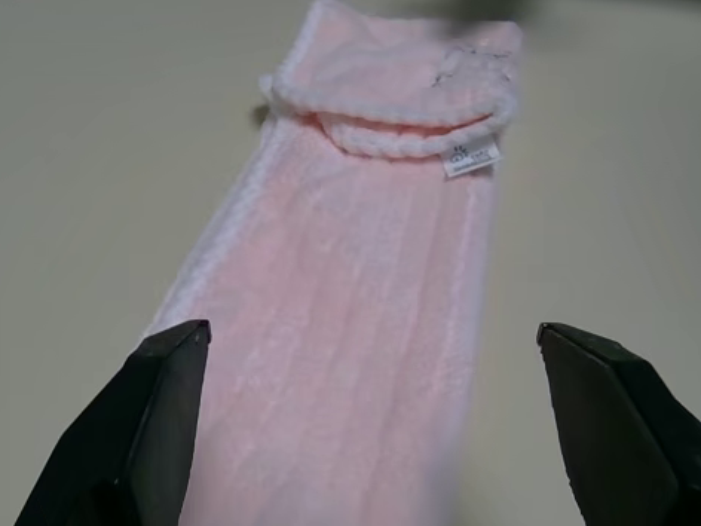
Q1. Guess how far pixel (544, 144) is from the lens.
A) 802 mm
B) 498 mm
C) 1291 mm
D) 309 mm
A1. D

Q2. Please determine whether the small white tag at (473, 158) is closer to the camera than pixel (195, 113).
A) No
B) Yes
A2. B

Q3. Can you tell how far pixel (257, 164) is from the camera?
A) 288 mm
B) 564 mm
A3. A

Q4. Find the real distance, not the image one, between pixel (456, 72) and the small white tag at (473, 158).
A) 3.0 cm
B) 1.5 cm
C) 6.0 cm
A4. C

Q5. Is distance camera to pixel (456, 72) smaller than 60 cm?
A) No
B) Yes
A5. B

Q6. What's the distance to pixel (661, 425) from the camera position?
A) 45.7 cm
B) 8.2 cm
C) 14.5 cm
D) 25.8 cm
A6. B

